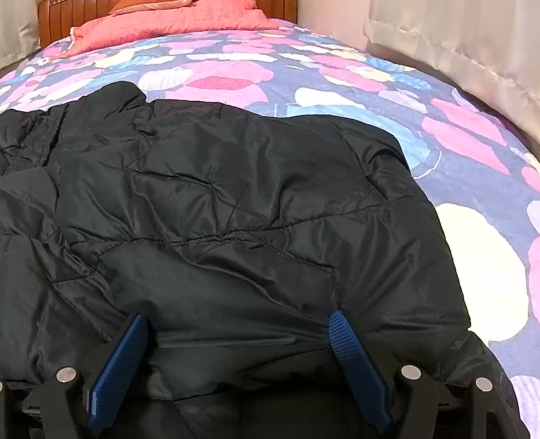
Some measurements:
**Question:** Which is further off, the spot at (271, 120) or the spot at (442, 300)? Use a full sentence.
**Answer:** Ranking the spot at (271, 120) and the spot at (442, 300) by depth, the farther comes out as the spot at (271, 120).

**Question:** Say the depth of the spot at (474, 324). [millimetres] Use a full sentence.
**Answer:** The spot at (474, 324) is at a depth of 119 mm.

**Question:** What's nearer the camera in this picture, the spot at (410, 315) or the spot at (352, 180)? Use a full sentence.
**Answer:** Of the two, the spot at (410, 315) and the spot at (352, 180), the one nearest the camera is the spot at (410, 315).

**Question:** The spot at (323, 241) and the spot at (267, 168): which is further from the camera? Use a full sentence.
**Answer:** As for the spot at (323, 241) and the spot at (267, 168), the farther away is the spot at (267, 168).

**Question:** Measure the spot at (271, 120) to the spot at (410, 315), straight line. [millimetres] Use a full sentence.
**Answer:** The distance from the spot at (271, 120) to the spot at (410, 315) is 140 mm.

